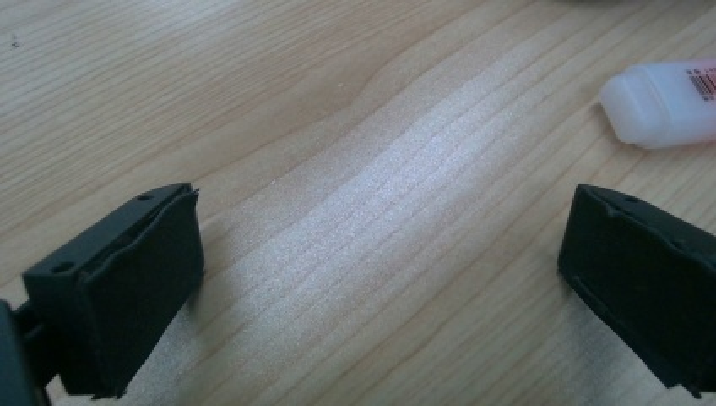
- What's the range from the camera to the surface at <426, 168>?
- The surface at <426, 168> sits about 10.7 cm away.
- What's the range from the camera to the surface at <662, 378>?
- The surface at <662, 378> sits about 6.3 cm away.
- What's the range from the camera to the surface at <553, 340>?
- The surface at <553, 340> sits about 9.0 cm away.
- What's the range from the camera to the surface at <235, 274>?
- The surface at <235, 274> sits about 9.5 cm away.
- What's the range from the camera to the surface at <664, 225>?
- The surface at <664, 225> sits about 6.5 cm away.
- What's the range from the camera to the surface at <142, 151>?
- The surface at <142, 151> sits about 10.8 cm away.
